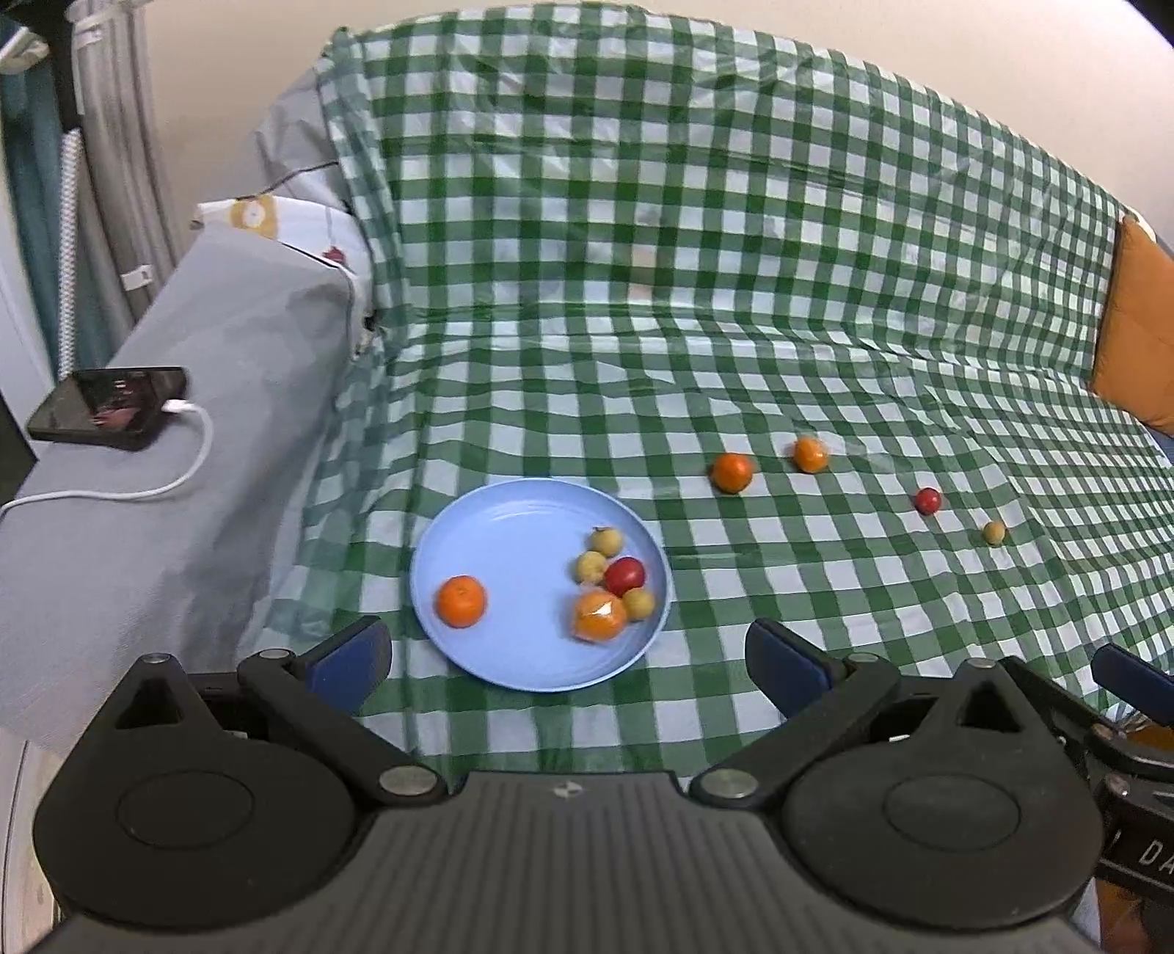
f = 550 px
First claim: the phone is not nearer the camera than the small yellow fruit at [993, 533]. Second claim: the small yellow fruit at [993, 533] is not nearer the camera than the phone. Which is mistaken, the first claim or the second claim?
The first claim
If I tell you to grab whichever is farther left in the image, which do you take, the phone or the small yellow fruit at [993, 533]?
The phone
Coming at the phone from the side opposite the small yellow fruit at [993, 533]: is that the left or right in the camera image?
Left
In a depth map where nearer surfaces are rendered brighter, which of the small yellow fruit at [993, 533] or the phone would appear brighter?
The phone
